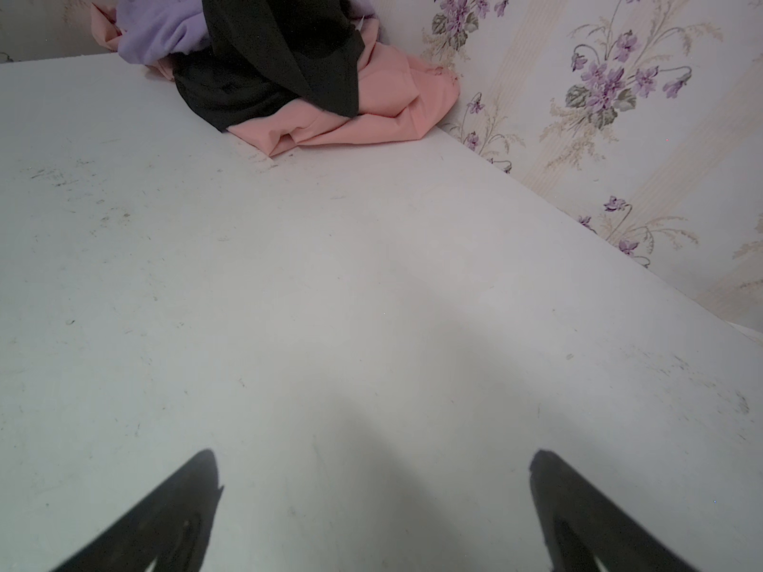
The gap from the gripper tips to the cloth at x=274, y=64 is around 34 cm.
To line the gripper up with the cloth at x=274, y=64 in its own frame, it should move 9 cm left and 13 cm up.
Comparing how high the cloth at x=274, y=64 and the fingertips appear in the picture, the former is higher.
